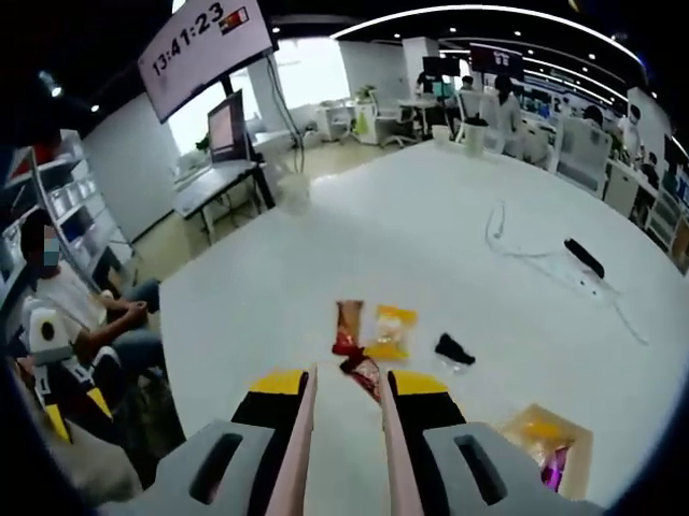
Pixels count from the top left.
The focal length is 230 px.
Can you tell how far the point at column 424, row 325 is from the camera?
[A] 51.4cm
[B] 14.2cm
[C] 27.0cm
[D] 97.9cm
C
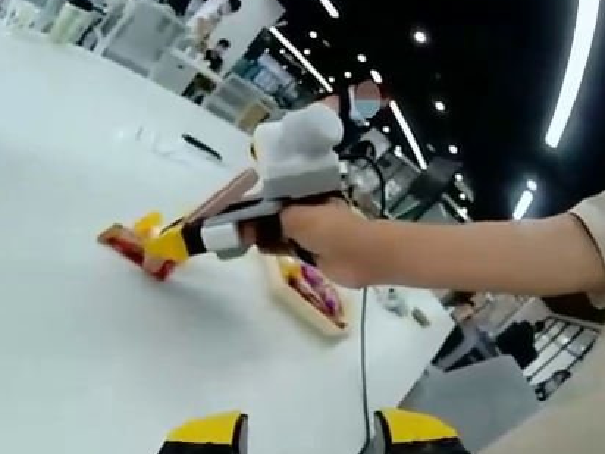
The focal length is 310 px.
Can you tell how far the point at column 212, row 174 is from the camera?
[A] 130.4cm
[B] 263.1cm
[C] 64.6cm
C
